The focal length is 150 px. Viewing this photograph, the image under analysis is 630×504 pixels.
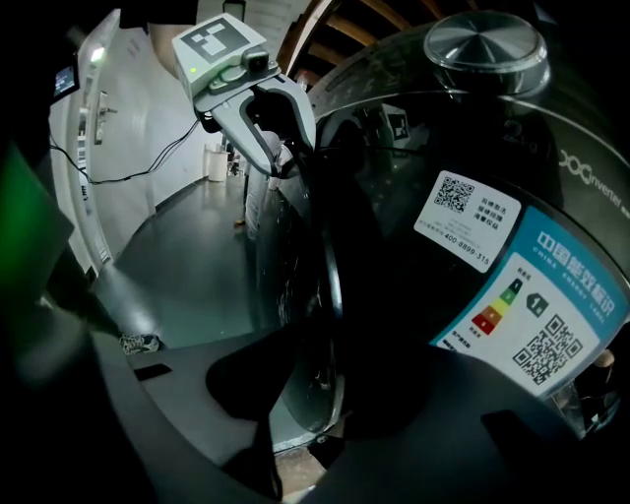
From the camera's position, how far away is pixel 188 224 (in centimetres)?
130.5

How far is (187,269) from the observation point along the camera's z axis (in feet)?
2.798

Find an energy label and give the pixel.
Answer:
[533, 314]

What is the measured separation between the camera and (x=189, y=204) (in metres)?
1.733

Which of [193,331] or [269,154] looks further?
[193,331]

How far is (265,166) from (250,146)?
27 mm

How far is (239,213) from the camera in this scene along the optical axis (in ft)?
5.938

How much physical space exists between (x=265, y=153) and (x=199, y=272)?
1.075 metres

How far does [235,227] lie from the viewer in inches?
57.80

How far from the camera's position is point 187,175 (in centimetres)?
206.8

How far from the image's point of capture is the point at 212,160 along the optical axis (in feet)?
9.474

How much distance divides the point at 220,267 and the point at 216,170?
3591mm

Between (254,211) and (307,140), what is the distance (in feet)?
2.782

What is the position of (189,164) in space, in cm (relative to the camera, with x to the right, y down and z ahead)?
(-239.3, -165.8, 203.5)

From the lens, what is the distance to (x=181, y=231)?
117.9 centimetres

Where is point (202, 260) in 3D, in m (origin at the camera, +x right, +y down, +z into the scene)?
(-0.869, 0.056, 0.964)
